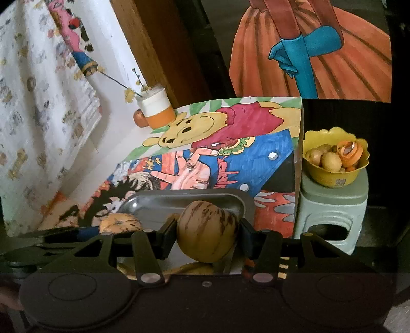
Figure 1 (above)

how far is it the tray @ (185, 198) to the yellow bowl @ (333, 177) 39.4 centimetres
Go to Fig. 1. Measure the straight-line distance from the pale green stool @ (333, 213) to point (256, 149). 42.2 centimetres
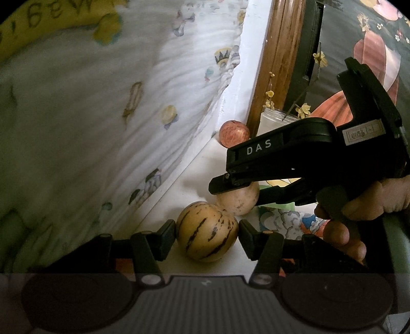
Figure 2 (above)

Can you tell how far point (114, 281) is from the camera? 5.4 centimetres
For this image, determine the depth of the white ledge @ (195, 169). 28.4 centimetres
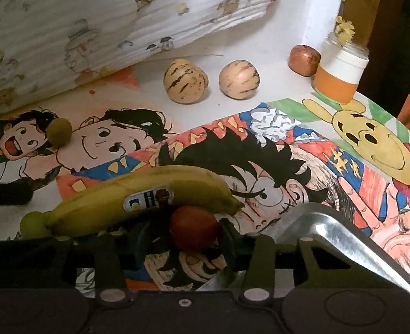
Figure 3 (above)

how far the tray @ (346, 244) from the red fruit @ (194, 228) 12.6 centimetres
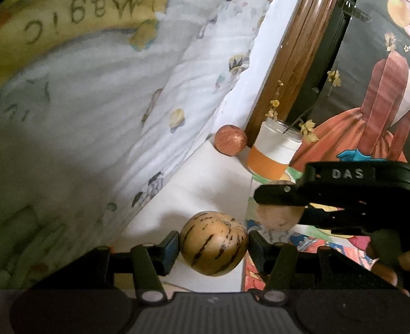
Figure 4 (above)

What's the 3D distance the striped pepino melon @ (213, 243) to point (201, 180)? 17.8 centimetres
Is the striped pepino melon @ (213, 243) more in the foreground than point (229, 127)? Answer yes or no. Yes
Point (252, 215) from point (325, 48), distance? 59.7 centimetres
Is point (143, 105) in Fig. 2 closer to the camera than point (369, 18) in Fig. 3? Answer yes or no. Yes
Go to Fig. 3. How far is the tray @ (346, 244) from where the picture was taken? 16.8 centimetres
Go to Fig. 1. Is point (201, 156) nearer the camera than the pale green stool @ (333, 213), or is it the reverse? Point (201, 156)
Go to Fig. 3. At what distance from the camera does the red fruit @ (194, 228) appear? 14.7 centimetres
